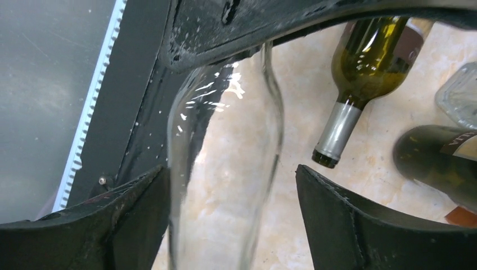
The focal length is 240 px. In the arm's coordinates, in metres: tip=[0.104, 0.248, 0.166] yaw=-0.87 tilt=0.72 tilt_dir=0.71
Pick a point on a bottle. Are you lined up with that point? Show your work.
Bottle: pixel (381, 41)
Going straight down, the gripper lands at: (234, 135)
Gap right in the picture ≈ 0.133 m
Gap up in the picture ≈ 0.097 m
Picture right, in the arm's axes = (cos(yaw), sin(yaw)) = (cos(-0.87), sin(-0.87)) = (0.645, -0.764)
Picture up, in the arm's axes = (-sin(yaw), cos(yaw)) = (0.764, 0.645)
Move = gap right · picture right + gap up · picture up = 0.133 · (0.645, -0.764) + 0.097 · (0.764, 0.645) = (0.160, -0.039) m
New position = tip + move = (0.104, 0.248) + (0.160, -0.039) = (0.264, 0.209) m
Distance to move = √(0.160² + (-0.039)²) = 0.165 m
Lined up (within 0.02 m)? 0.165 ≥ 0.02, so no
